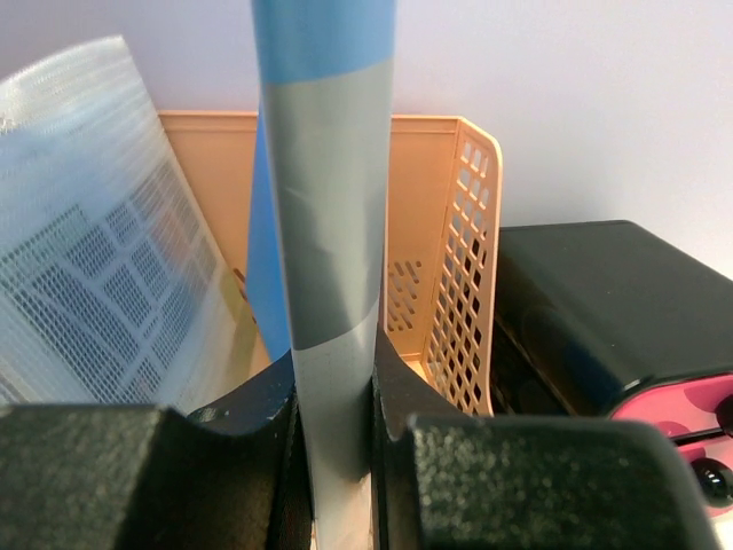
[INFO] pixel (501,169) camera range (millimetres): 313
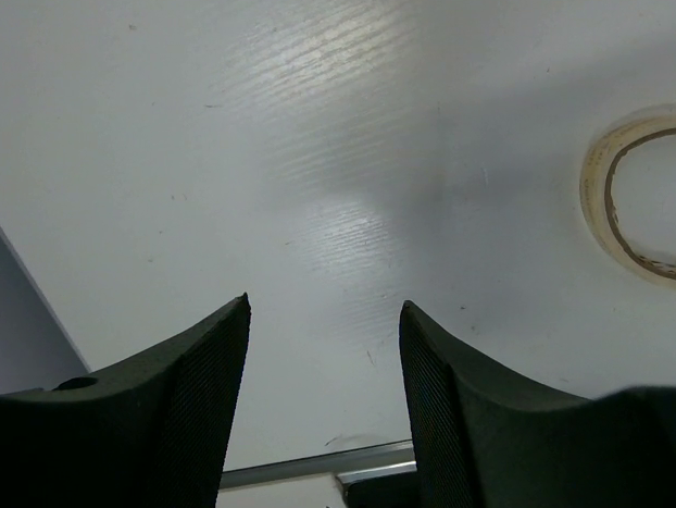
[INFO] pixel (361,101) camera range (millimetres): 222
